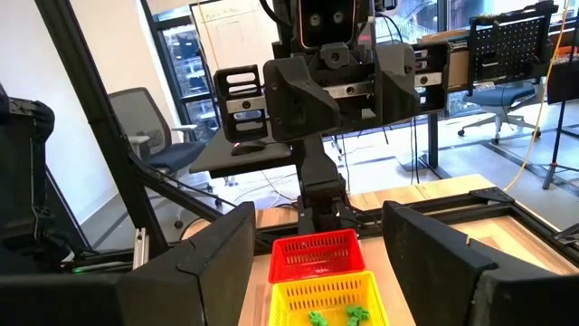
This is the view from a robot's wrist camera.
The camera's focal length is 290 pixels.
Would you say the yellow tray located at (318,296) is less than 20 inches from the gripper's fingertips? yep
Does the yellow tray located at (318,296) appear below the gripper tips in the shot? yep
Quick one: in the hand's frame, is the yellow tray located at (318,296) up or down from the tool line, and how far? down: 11.7 inches
